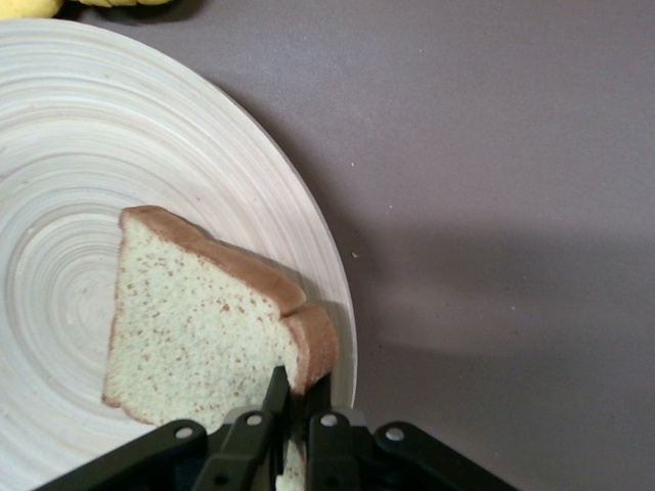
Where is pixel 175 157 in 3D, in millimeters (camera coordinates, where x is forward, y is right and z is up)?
(173, -68, 39)

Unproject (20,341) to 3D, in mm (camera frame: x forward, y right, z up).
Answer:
(228, -180, -55)

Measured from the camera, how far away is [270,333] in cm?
14.7

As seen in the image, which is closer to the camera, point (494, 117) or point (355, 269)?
point (494, 117)

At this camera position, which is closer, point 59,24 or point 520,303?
point 59,24

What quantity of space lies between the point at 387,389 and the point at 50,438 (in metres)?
0.199

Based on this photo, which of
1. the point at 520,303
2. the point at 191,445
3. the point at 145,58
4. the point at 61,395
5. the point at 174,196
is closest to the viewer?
the point at 191,445

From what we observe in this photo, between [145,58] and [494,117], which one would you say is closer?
[145,58]

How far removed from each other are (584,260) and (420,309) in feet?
0.276

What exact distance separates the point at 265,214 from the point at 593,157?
0.155 meters

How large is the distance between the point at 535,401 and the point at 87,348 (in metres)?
0.249

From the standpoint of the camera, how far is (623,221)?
7.42 inches

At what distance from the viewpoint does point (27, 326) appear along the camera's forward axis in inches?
8.90

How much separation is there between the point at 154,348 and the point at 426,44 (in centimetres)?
19.0

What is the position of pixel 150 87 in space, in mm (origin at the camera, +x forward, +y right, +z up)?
(162, -74, 66)

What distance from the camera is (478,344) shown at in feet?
0.690

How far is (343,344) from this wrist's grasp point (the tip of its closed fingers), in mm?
25

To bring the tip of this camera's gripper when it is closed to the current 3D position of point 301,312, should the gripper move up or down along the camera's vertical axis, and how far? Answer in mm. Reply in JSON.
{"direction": "up", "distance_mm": 35}

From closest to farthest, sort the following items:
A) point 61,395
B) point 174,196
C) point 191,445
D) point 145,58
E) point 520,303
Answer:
point 191,445 < point 145,58 < point 174,196 < point 520,303 < point 61,395

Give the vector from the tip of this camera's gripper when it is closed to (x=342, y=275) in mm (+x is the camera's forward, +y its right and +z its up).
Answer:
(4, 16, 48)

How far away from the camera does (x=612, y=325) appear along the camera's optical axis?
0.198 meters

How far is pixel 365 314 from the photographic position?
0.217 m

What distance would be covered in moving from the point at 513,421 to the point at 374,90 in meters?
0.192

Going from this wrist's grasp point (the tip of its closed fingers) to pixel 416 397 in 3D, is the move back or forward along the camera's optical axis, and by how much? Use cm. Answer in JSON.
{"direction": "forward", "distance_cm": 5.8}

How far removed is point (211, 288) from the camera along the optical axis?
0.157m

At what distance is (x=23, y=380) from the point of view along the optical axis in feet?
0.761

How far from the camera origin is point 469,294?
0.206m
